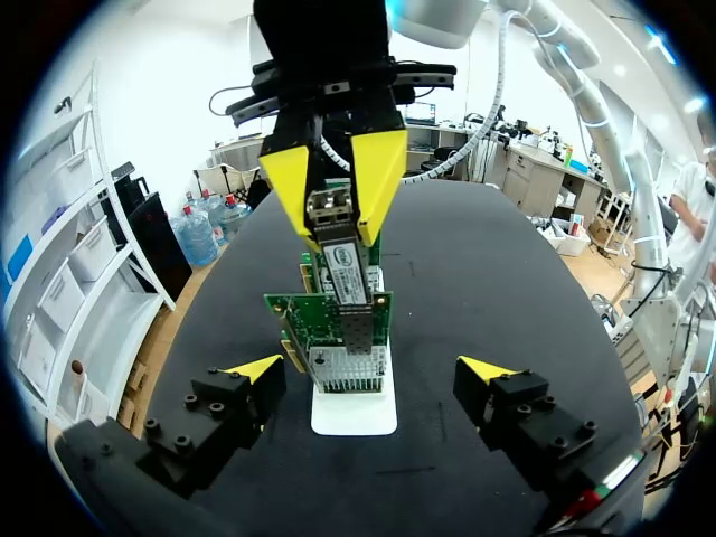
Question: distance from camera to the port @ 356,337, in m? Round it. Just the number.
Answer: 0.12

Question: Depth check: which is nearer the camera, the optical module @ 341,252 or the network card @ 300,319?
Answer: optical module

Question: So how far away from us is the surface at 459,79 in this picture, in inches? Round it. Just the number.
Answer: 77

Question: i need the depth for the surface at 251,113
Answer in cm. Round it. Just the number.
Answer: 12

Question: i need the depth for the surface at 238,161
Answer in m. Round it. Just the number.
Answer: 2.54

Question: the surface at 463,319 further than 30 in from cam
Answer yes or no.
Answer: No.

